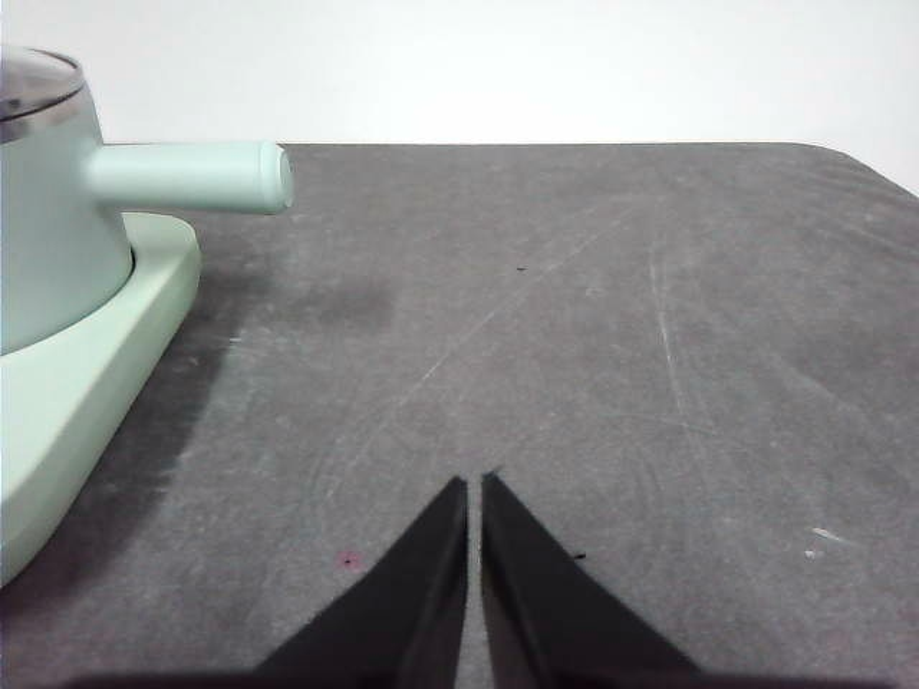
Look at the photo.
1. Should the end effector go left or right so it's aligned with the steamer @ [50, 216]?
left
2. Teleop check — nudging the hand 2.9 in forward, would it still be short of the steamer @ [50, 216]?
yep
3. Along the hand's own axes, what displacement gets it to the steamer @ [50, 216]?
6.7 in to the left, 1.0 in up and 6.3 in forward
